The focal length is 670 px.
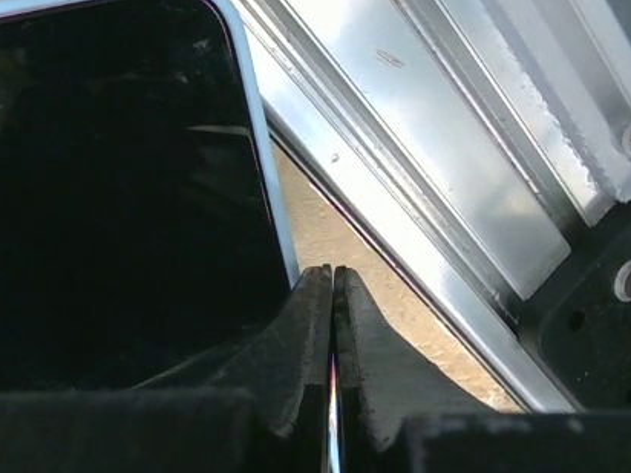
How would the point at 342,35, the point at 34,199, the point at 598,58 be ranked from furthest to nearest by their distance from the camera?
the point at 598,58 → the point at 342,35 → the point at 34,199

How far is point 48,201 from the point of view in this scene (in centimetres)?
12.8

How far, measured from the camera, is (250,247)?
5.74 inches

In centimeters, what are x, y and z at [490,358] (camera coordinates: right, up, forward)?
(5.2, -3.6, 19.6)

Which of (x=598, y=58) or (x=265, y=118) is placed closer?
(x=265, y=118)

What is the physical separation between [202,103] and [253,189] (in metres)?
0.021

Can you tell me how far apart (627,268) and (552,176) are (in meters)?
0.042

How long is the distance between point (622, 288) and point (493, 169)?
62 millimetres

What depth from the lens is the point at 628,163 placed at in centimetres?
19.0

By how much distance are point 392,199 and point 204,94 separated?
0.190ft

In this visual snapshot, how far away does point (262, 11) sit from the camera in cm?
14.3

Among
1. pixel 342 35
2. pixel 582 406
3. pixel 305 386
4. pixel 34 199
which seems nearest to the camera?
pixel 305 386

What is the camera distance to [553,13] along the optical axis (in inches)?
6.58

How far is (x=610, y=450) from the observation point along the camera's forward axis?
0.032 m

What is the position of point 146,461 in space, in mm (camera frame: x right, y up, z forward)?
(-8, -11, 33)

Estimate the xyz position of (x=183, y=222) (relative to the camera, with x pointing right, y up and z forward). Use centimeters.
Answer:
(-2.7, 0.3, 13.9)

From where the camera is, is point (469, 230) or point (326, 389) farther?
point (469, 230)

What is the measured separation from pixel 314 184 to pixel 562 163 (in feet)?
0.242

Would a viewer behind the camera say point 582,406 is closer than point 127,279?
No

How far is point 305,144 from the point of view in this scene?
15.6 cm

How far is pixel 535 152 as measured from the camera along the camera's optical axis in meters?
0.180

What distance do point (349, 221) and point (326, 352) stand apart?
77mm

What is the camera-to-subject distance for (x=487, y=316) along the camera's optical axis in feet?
0.623
